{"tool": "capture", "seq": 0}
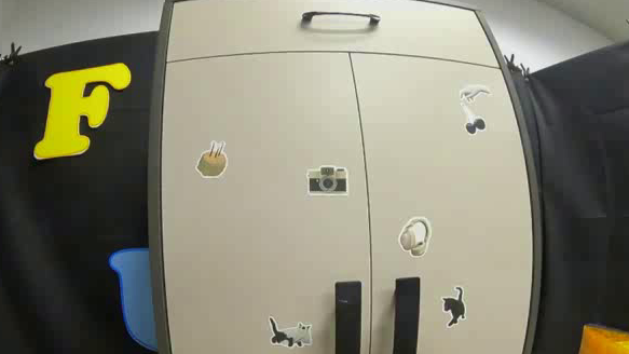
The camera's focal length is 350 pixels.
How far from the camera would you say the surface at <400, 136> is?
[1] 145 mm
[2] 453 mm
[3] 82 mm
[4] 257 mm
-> [2]
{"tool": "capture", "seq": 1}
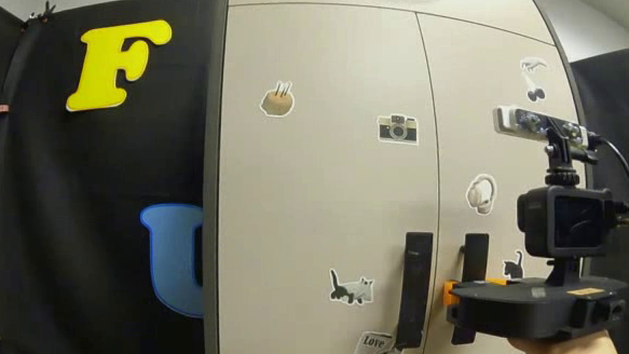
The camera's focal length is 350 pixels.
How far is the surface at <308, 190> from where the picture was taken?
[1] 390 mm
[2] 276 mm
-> [1]
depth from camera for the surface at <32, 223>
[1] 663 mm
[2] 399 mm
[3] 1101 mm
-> [1]
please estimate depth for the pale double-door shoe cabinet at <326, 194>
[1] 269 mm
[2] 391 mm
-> [2]
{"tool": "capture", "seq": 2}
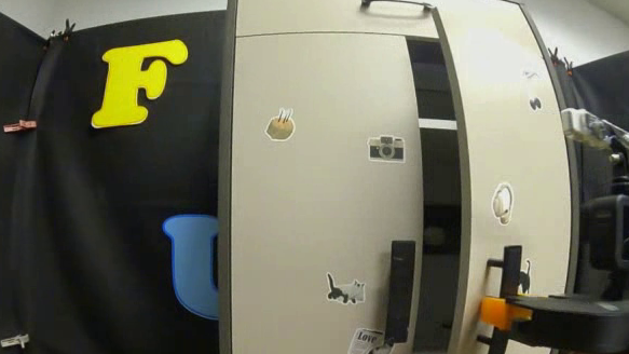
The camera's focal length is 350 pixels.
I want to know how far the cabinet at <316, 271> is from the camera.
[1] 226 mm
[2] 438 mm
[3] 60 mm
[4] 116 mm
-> [2]
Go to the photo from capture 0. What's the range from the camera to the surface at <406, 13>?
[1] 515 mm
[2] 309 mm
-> [1]
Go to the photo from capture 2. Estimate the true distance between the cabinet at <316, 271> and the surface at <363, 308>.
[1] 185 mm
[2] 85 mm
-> [2]
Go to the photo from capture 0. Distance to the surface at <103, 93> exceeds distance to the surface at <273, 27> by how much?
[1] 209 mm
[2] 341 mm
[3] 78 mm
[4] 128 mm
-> [2]
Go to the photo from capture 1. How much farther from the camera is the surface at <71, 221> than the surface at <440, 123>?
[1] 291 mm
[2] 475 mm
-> [1]
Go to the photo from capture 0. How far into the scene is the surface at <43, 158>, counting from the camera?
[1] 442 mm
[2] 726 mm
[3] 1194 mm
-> [2]
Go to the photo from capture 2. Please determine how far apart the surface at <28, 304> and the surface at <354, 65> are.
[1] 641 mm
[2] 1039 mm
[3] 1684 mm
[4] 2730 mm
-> [2]
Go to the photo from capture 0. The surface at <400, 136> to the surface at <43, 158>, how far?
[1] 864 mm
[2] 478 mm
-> [1]
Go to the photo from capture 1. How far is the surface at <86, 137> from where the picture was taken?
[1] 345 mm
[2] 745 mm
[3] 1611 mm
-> [2]
